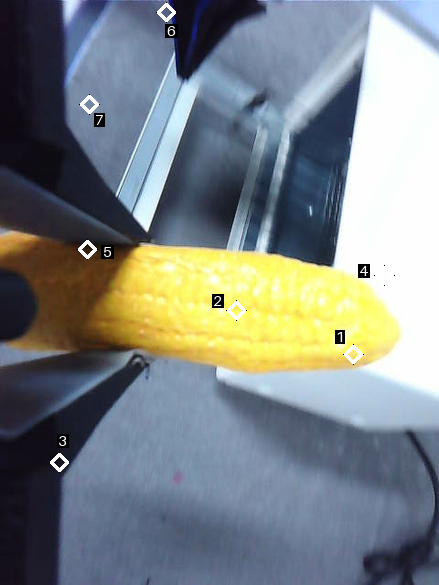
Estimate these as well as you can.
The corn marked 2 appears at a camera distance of 10.8 cm.
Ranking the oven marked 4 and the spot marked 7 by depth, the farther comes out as the spot marked 7.
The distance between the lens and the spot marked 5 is 11.8 cm.
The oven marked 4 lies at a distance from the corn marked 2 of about 24.2 cm.
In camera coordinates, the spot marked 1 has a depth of 10.9 cm.
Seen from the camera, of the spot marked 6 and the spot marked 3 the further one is the spot marked 6.
